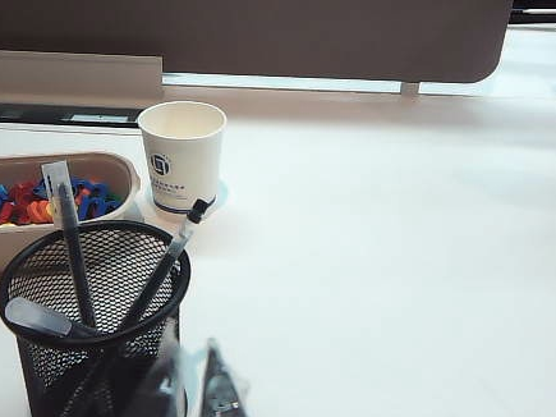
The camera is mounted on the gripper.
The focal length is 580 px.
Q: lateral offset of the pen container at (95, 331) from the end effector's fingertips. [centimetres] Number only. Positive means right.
-6.3
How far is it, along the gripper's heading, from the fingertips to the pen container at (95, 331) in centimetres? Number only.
11.8
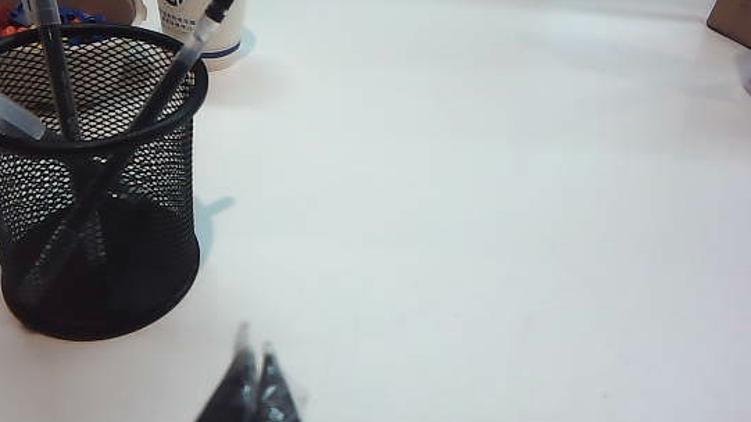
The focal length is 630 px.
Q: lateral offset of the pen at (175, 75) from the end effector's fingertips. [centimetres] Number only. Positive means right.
-4.7
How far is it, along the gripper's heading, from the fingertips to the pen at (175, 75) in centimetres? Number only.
15.1
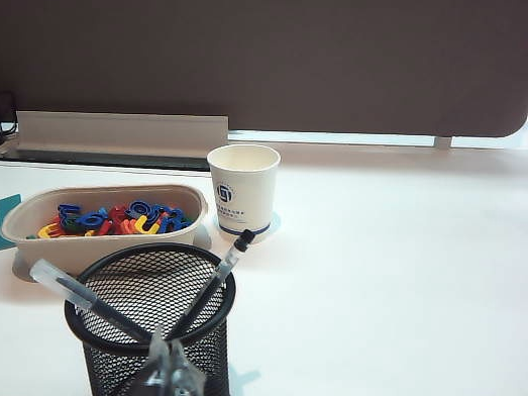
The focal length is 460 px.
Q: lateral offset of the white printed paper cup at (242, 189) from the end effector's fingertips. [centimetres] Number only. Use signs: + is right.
+3.3
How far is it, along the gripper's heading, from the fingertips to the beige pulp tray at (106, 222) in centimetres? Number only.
30.3
